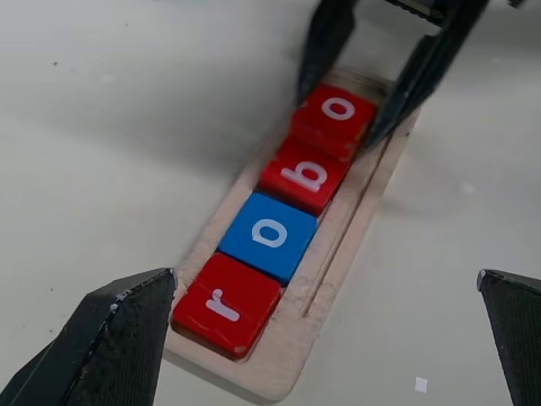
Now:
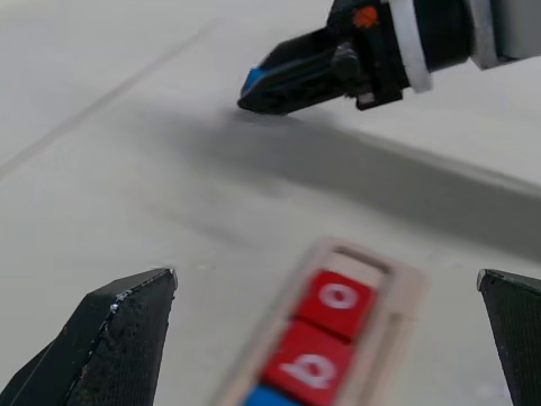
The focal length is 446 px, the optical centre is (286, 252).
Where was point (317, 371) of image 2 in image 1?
[314, 176]
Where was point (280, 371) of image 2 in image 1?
[277, 176]
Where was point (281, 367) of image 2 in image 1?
[278, 171]
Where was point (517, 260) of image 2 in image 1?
[523, 78]
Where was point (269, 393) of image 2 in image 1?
[266, 196]
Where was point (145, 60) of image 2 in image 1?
out of view
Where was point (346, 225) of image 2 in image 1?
hidden
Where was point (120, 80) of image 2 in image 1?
out of view
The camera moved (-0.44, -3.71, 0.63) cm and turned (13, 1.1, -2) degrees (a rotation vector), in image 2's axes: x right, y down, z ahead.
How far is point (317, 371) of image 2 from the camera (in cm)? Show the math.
Match in image 1: (314, 176)
Lens distortion: small
With the camera's turn undone = (314, 176) rotated by (-13, -1.1, 2) degrees = (306, 279)
Disparity in y = 279 - 371 = -92 px
Pixels from centre = 279 - 252 = 27 px
Depth = (focal length * move down - pixels from centre * move ahead) / disparity = (446 * (-3.71) - 27 * 0.63) / (-92) = (-1654.66 - 17.01) / (-92) = -1671.67 / (-92) = 18.2 cm
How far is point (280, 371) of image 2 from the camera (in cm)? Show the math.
Match in image 1: (277, 176)
Lens distortion: small
With the camera's turn undone = (277, 176) rotated by (-13, -1.1, 2) degrees = (269, 278)
Disparity in y = 278 - 371 = -93 px
Pixels from centre = 278 - 252 = 26 px
Depth = (focal length * move down - pixels from centre * move ahead) / disparity = (446 * (-3.71) - 26 * 0.63) / (-93) = (-1654.66 - 16.38) / (-93) = -1671.04 / (-93) = 18.0 cm
